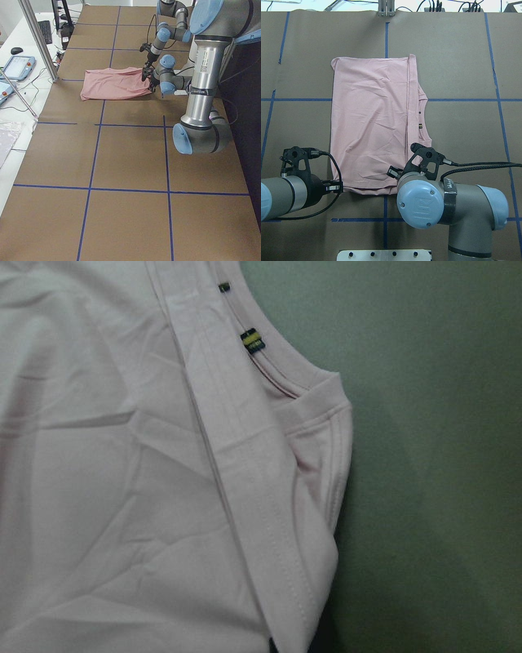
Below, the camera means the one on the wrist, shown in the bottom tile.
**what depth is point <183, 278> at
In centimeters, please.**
Roughly 27.6 cm from the viewpoint.

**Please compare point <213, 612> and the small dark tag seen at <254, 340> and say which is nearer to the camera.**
Point <213, 612>, by the look of it.

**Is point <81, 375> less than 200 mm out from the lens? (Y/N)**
N

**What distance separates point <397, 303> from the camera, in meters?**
About 0.247 m.

